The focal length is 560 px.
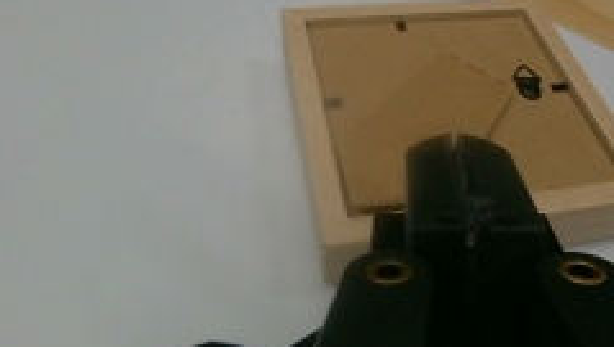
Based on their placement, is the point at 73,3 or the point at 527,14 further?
the point at 73,3

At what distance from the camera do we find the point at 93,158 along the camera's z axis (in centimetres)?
23.1

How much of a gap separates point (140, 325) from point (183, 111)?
95mm

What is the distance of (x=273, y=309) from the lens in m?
0.188

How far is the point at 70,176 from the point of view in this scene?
0.226 m

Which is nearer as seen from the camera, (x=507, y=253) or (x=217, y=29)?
(x=507, y=253)

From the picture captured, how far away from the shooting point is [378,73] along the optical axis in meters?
0.221

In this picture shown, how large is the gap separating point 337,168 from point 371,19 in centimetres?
8.4

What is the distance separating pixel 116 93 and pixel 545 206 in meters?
0.183

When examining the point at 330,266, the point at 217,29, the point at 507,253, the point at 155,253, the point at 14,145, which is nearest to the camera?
the point at 507,253

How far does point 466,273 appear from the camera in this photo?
0.075 meters

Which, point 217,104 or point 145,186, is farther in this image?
point 217,104

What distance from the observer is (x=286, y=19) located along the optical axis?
23.9 centimetres

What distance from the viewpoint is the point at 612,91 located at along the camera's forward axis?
0.253 metres

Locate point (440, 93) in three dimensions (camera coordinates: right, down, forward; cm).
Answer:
(5.1, -3.0, 20.8)

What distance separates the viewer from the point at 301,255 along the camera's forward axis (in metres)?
0.201

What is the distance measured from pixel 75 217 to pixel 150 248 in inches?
1.20

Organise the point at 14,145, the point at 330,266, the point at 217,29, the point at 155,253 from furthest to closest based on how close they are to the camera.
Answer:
the point at 217,29 → the point at 14,145 → the point at 155,253 → the point at 330,266

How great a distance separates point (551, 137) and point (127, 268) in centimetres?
15.7

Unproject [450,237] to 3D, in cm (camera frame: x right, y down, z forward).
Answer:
(2.0, 0.9, 7.5)

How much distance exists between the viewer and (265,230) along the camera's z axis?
20.8 cm

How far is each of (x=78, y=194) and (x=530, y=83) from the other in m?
0.178

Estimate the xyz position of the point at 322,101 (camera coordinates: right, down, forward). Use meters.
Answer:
(0.006, -0.027, 0.208)
